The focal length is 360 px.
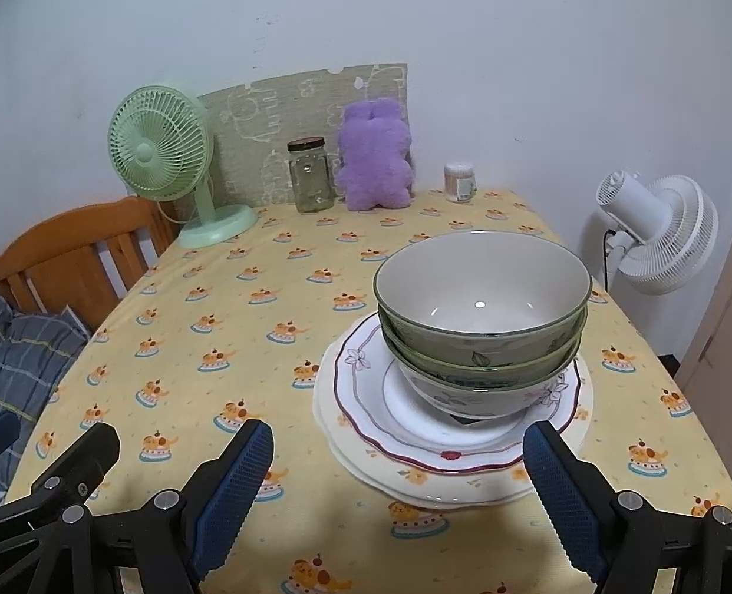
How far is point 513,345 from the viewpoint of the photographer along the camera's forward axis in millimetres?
155

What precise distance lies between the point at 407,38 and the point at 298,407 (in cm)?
67.7

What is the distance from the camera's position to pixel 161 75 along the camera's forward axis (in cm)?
59.1

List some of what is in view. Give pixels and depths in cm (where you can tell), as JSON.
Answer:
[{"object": "white floor fan", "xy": [659, 231], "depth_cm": 54.9}, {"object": "small container", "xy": [459, 183], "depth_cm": 64.6}, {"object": "purple plush toy", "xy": [376, 160], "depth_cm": 61.8}, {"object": "green desk fan", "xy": [164, 154], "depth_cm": 49.0}, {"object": "glass jar", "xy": [312, 178]}]

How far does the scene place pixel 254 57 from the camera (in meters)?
0.595

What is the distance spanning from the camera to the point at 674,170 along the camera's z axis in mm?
657

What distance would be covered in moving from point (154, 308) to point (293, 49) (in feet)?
1.781

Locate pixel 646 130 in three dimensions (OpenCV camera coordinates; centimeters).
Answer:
(66.2, -42.8, 61.8)

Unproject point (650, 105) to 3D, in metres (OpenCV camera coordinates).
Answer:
(0.660, -0.486, 0.580)

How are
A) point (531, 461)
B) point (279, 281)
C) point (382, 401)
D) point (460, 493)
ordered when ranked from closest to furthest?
point (531, 461)
point (460, 493)
point (382, 401)
point (279, 281)

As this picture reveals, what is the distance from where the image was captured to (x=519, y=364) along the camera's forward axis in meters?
0.159

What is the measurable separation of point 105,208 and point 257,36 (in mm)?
541

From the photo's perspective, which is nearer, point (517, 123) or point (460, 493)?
point (460, 493)

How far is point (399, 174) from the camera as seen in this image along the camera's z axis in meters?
0.626

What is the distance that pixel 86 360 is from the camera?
0.381 meters

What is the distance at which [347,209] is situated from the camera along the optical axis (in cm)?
68.7

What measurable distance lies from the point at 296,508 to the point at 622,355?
0.329 metres

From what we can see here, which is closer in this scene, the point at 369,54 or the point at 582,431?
the point at 582,431
